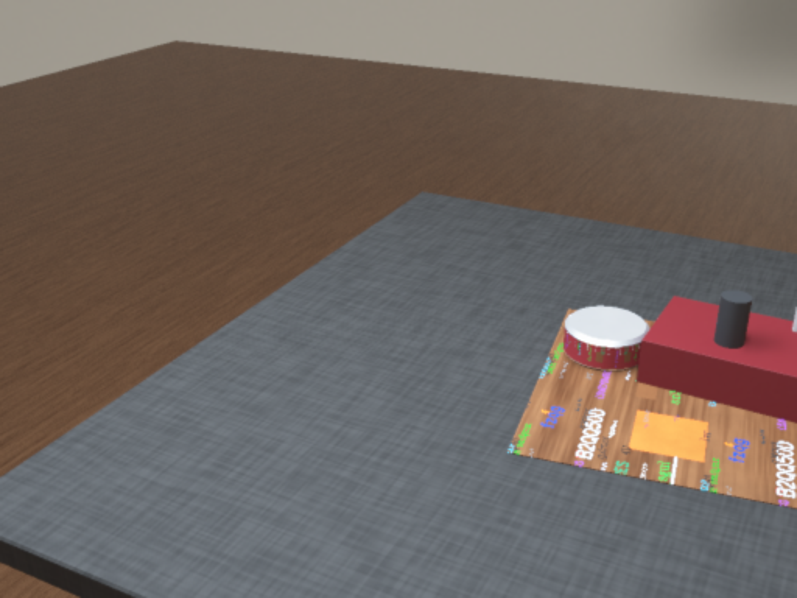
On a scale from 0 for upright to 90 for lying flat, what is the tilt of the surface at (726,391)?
Approximately 0 deg.
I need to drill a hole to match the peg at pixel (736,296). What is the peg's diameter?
Approximately 2.8cm.
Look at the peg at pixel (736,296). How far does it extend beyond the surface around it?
Approximately 4.8cm.
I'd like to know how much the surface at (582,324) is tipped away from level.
Approximately 1 deg.
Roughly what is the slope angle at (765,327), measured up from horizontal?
Approximately 0 deg.
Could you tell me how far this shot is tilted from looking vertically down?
Approximately 64 deg.
